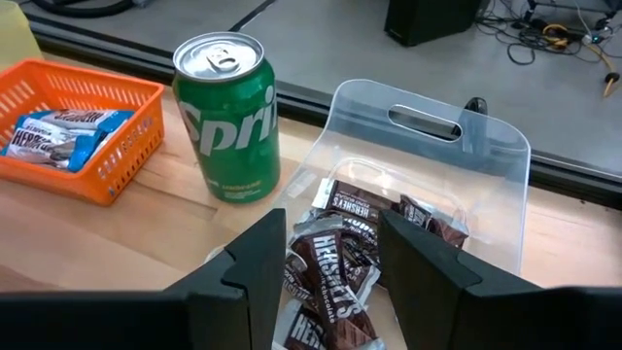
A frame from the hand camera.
Poking the orange bin at x=44, y=86 so it moves toward the image's vertical centre line: right or left side?
=> left
Which side should I shove the orange bin at x=44, y=86 from, right or left, so it slides out of the frame across the closer side edge?
=> right
